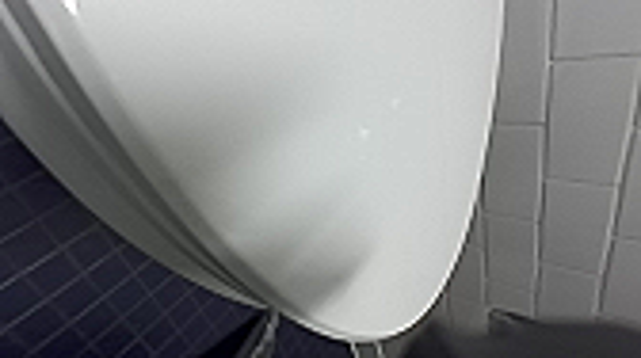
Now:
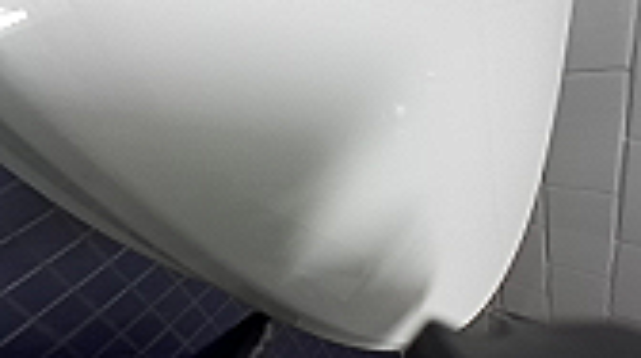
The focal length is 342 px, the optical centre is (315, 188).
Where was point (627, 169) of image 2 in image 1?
[544, 202]
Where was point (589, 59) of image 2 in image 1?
[514, 113]
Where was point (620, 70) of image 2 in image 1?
[536, 125]
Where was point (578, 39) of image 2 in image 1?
[505, 97]
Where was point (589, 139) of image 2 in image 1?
[515, 176]
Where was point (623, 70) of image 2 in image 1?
[539, 125]
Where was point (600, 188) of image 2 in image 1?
[525, 217]
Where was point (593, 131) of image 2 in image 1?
[518, 170]
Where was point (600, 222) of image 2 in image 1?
[526, 245]
